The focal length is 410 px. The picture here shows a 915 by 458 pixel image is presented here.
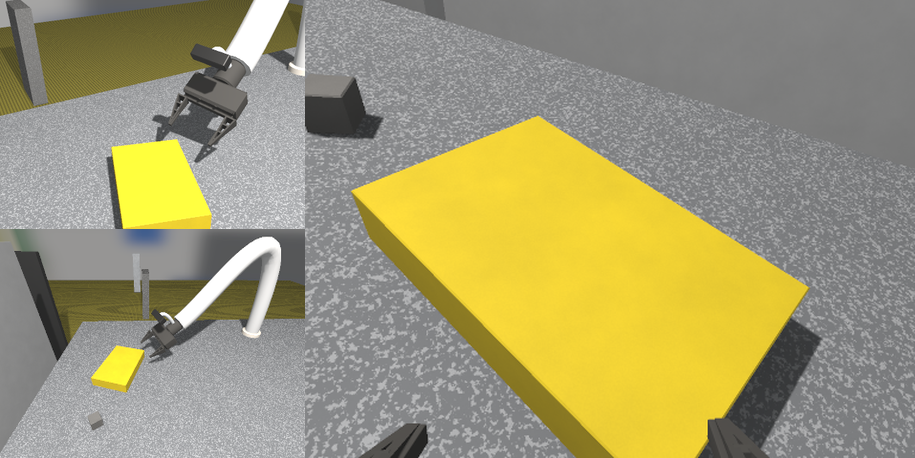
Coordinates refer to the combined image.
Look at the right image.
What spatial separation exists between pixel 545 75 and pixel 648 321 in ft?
1.029

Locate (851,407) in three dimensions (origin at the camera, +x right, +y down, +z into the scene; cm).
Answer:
(12.0, 8.8, 20.5)

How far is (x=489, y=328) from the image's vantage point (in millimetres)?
168

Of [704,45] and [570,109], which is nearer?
[570,109]

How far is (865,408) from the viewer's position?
0.205 m

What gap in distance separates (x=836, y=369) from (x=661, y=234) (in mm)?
117

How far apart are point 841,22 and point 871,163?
10.52 inches

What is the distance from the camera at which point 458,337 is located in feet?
0.666

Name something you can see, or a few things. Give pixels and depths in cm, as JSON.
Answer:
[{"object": "cube", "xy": [332, 104], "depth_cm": 28.6}, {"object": "box", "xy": [584, 288], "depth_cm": 18.9}]

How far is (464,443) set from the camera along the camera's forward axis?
170 millimetres

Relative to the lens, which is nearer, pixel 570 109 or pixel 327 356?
pixel 327 356

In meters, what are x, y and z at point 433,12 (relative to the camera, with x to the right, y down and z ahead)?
(-0.829, -1.013, 1.931)

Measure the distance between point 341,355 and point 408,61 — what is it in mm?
310

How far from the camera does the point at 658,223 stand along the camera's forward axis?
226mm

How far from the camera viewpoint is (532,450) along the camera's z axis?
17.2 cm

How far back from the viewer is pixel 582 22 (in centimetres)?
66.5

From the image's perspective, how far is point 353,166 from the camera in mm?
280

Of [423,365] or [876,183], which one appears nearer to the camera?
[423,365]
